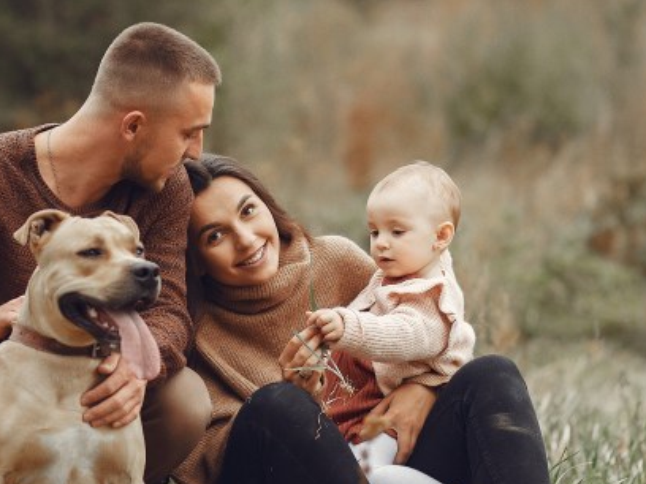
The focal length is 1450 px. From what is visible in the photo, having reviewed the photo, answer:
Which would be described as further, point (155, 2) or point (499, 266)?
point (155, 2)

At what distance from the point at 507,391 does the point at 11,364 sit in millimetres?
1275

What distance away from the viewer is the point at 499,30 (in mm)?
15275

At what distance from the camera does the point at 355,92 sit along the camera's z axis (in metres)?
14.5

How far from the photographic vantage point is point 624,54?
525 inches

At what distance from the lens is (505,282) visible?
834 centimetres

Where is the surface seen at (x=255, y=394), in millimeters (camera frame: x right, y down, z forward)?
(-177, 402, 3829)

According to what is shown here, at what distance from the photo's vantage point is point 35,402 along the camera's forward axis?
134 inches

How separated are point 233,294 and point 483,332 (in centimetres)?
176

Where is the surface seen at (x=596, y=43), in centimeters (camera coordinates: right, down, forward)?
(266, -194, 1440)

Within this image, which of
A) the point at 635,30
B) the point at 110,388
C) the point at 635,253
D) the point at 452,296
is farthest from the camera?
the point at 635,30

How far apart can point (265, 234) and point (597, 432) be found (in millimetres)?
1940

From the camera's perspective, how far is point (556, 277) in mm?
8712

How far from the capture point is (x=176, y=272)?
396 centimetres

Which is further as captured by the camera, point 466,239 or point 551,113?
point 551,113

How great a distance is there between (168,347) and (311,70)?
448 inches

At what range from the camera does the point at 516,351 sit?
7410 millimetres

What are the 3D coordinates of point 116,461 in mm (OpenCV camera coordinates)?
(-492, 523, 3450)

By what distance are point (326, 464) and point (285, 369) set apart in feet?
0.86

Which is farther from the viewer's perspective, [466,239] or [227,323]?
[466,239]

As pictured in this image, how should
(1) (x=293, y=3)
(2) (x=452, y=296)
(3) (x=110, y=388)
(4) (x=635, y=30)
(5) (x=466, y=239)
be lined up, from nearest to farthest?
(3) (x=110, y=388) < (2) (x=452, y=296) < (5) (x=466, y=239) < (4) (x=635, y=30) < (1) (x=293, y=3)

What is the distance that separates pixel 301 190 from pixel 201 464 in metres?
7.69

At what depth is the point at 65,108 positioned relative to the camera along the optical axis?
46.2 ft
